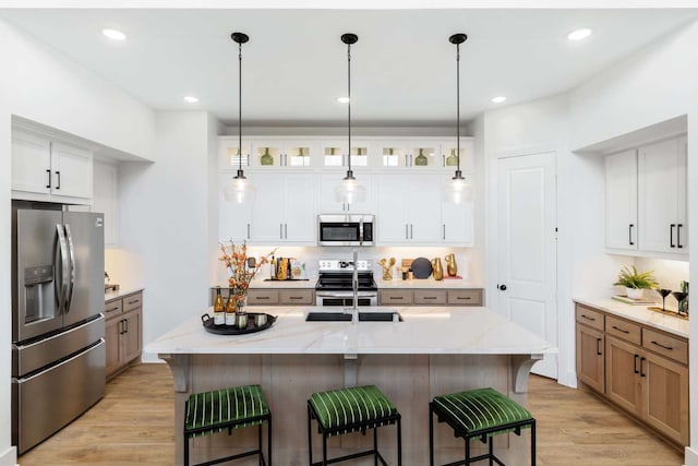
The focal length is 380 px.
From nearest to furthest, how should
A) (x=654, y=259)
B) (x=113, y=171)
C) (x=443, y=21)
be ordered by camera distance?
(x=443, y=21)
(x=654, y=259)
(x=113, y=171)

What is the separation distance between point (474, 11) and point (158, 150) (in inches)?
136

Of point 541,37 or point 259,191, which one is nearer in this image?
point 541,37

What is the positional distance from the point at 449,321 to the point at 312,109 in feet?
9.00

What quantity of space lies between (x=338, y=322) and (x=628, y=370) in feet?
7.53

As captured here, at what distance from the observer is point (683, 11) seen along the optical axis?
2.33 metres

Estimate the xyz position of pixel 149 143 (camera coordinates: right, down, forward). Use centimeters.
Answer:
(-214, -96, 412)

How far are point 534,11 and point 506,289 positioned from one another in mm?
2668

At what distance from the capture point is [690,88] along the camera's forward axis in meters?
2.39

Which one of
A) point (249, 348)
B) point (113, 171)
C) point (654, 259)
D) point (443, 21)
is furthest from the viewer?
point (113, 171)

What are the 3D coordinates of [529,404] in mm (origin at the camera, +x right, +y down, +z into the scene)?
(1554, 1474, 3303)

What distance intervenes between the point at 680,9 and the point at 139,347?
210 inches

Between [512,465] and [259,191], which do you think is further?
[259,191]

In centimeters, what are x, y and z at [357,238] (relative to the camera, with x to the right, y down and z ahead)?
(10, 6, 452)

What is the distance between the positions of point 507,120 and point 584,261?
1616 mm

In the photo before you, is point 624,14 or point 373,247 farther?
point 373,247

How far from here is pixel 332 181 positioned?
15.1ft

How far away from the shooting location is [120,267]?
4258mm

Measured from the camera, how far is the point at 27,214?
8.34ft

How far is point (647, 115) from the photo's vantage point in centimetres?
271

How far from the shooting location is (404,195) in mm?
4625

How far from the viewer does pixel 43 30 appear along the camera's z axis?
99.7 inches

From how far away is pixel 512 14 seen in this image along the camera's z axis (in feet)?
7.81
